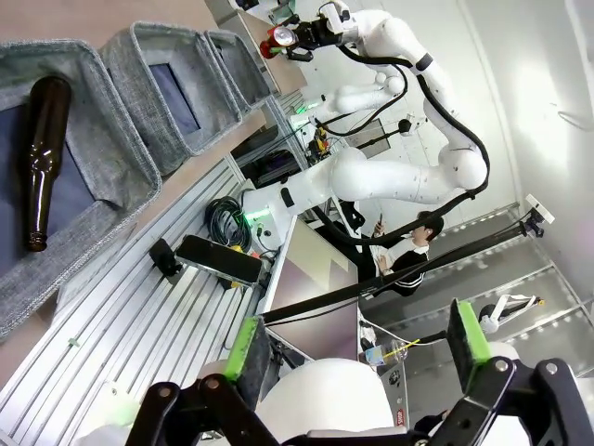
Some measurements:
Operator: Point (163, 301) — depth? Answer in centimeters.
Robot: roughly 60cm
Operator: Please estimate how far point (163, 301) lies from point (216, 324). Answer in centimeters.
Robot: roughly 16cm
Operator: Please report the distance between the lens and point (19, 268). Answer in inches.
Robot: roughly 9in
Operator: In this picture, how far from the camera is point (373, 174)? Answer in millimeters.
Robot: roughly 863mm
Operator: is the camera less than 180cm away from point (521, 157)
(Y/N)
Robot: N
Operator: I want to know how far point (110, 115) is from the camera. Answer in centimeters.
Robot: roughly 34cm
